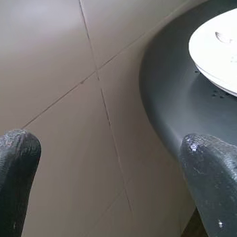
Pixel [144, 39] is farther from the camera than the grey tiled wall near [10, 53] by 19 centimeters.
The actual distance between the grey tiled wall near [10, 53] and pixel [233, 205] is close to 25 centimeters.
Along the camera's viewing axis, pixel [224, 223] is 8 centimeters out.
Between pixel [206, 121] and pixel [156, 92], the one more in the foreground is pixel [206, 121].
